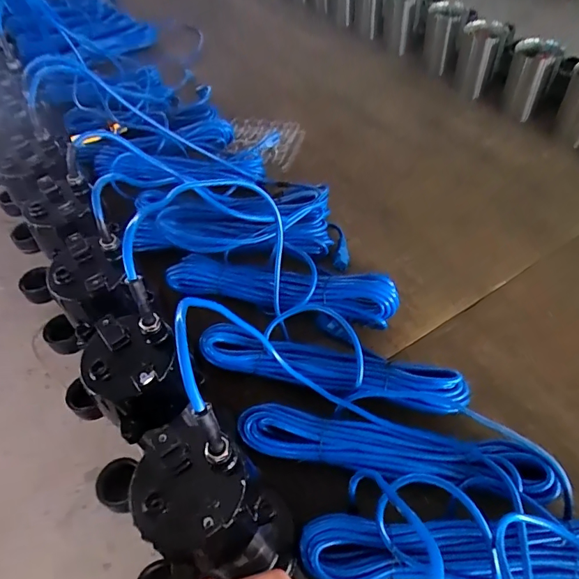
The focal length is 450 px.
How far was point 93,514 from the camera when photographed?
1308 mm

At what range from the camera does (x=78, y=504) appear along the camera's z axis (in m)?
1.330

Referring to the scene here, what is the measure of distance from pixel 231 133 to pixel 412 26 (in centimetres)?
64.4

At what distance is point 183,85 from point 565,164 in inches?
34.25

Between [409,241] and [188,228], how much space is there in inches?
14.86

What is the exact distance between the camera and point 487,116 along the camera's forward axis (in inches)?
39.19

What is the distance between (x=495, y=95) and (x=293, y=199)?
67.2 cm

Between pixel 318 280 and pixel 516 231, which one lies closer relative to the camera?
pixel 318 280

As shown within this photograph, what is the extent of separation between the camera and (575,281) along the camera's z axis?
27.91 inches

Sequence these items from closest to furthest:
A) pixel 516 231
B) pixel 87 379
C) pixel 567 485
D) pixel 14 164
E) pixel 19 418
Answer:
pixel 87 379
pixel 567 485
pixel 14 164
pixel 516 231
pixel 19 418

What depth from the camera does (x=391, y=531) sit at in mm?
456

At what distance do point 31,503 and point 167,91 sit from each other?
124.3cm

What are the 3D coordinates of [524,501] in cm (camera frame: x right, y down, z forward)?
(24.1, 21.8, 46.7)

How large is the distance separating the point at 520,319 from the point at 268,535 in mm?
469

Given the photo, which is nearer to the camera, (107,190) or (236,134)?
(107,190)

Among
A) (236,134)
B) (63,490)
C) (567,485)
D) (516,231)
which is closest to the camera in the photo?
(567,485)

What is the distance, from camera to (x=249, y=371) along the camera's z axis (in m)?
0.611

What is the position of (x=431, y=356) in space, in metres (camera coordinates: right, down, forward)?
(0.201, 0.094, 0.644)

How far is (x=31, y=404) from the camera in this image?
156.4 centimetres

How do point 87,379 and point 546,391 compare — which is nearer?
point 87,379

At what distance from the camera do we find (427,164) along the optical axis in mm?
853

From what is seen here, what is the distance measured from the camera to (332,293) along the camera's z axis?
0.647 metres

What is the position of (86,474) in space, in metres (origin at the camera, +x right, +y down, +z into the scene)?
(-0.625, 0.570, 1.397)
